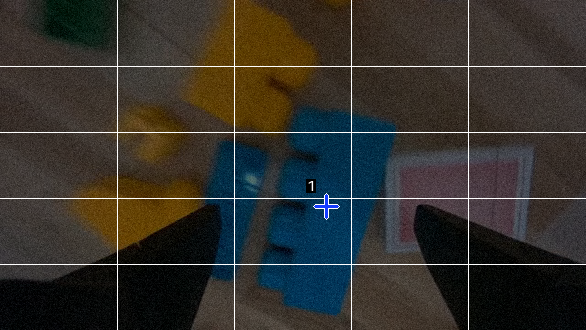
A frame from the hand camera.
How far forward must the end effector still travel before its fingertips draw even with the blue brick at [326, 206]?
Looks like 2.6 inches.

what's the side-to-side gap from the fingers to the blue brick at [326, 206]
I'd say 0.3 inches to the right.

